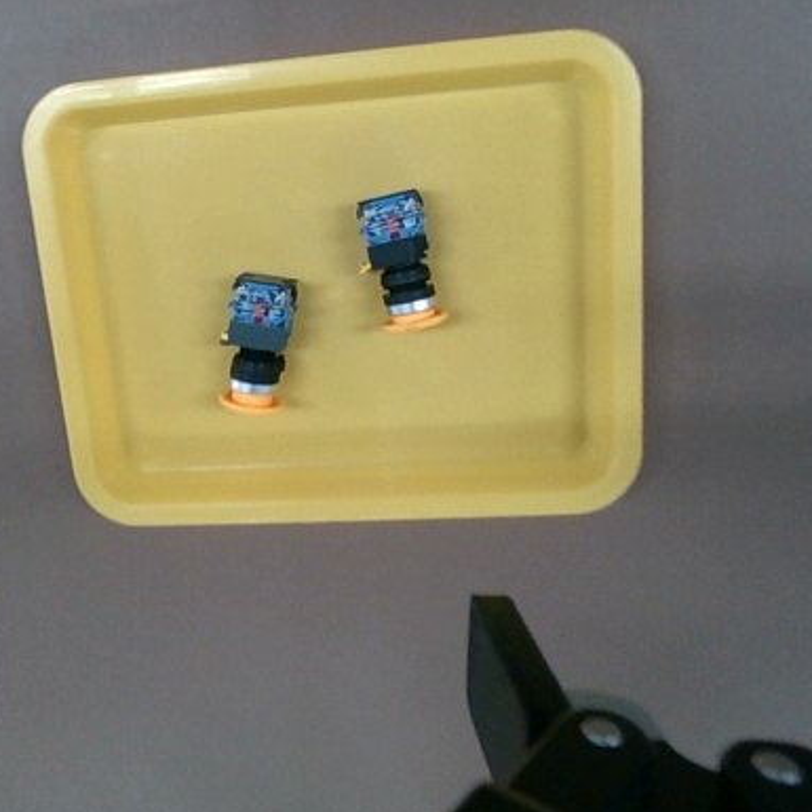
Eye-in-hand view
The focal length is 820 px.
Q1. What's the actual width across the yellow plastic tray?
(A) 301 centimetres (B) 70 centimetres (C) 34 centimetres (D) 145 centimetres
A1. C

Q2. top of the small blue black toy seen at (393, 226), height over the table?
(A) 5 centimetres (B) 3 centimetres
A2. B

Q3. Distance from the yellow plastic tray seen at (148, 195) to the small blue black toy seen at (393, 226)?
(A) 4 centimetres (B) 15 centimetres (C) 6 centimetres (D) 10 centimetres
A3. B

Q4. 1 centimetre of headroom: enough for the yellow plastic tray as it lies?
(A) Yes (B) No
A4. B

